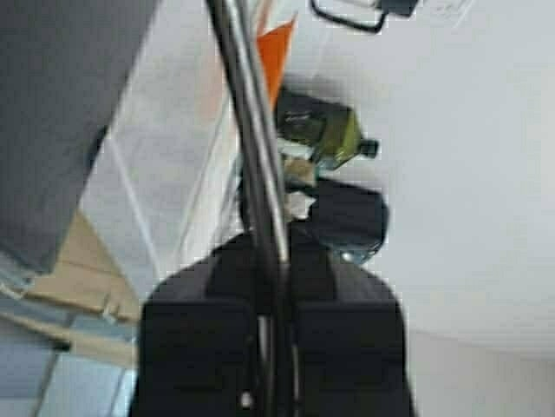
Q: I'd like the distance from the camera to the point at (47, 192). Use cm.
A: Its depth is about 17.7 cm.
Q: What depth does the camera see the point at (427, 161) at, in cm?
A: That's 145.4 cm.
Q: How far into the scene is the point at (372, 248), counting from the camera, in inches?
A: Roughly 62.8 in from the viewpoint.
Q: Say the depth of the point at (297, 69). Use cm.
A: Around 124.2 cm.
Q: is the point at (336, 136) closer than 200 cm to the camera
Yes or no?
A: Yes.
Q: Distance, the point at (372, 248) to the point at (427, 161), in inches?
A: About 11.5 in apart.
